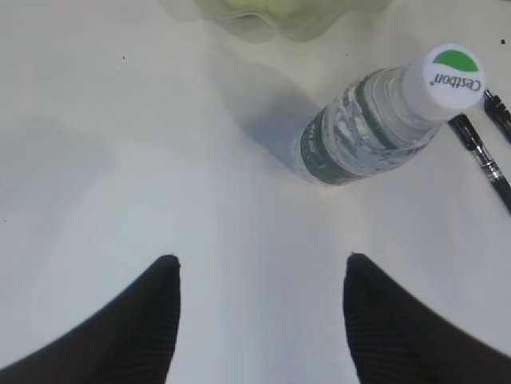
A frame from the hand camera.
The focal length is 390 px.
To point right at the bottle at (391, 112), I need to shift 64 millimeters right and 34 millimeters up.
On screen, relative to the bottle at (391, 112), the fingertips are lower.
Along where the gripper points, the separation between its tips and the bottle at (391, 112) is 92 millimeters.
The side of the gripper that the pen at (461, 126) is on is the right.
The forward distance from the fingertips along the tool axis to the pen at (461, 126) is 250 millimeters.
